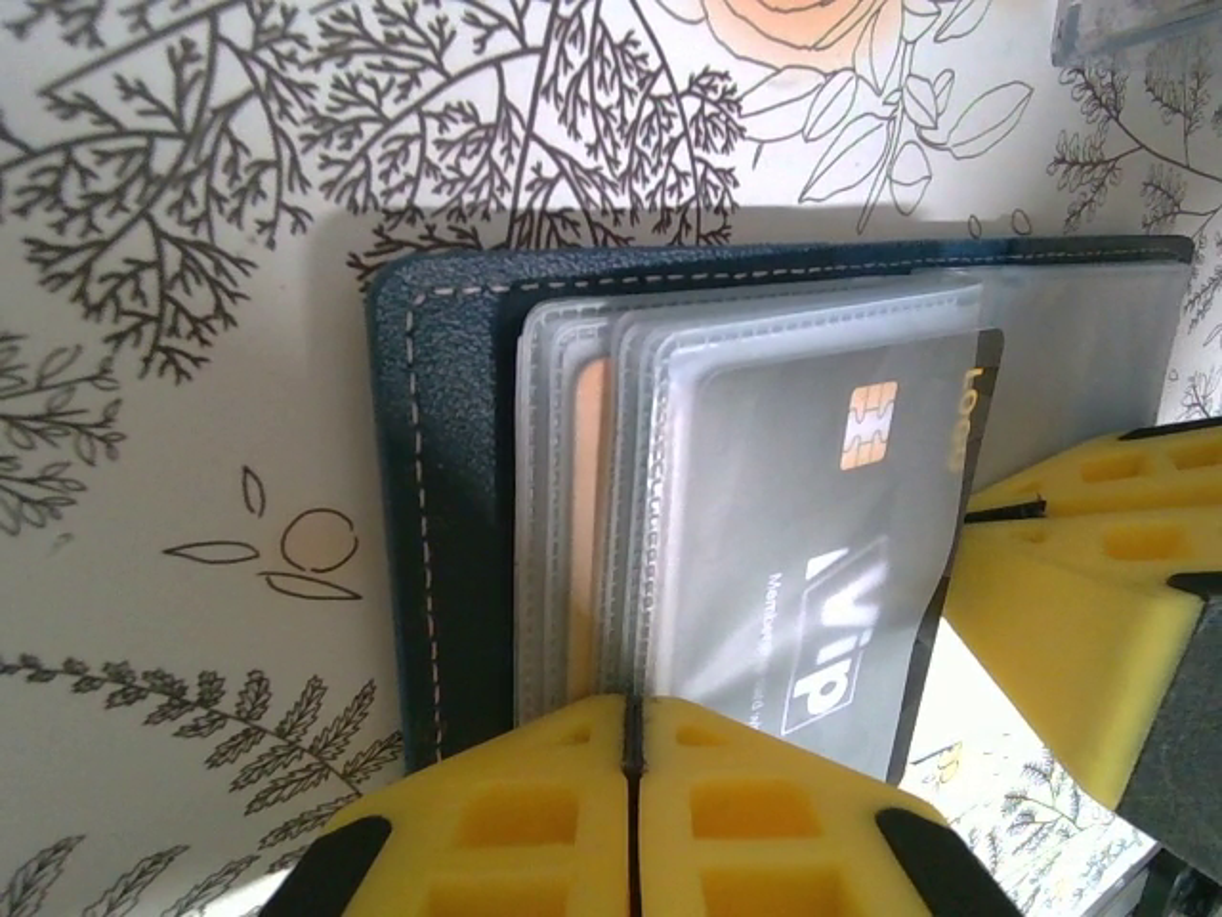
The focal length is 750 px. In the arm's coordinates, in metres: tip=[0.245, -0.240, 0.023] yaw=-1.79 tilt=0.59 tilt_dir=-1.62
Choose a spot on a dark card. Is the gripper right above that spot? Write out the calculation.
Dark card: pixel (821, 554)
Going straight down, the gripper lands at: (585, 685)
Offset right in the image: about 0.030 m
Offset up in the image: about 0.017 m
Image right, in the arm's axes = (cos(yaw), sin(yaw)) = (cos(-1.79), sin(-1.79)) = (-0.217, -0.976)
Image up, in the arm's axes = (-sin(yaw), cos(yaw)) = (0.976, -0.217)
Move = offset right * image right + offset up * image up = 0.030 * (-0.217, -0.976) + 0.017 * (0.976, -0.217) = (0.010, -0.033) m
Target = tip + move = (0.245, -0.240) + (0.010, -0.033) = (0.255, -0.273) m
Length of the move = sqrt(0.010^2 + (-0.033)^2) = 0.034 m
Lined up (within 0.02 m)? 0.034 >= 0.02, so no
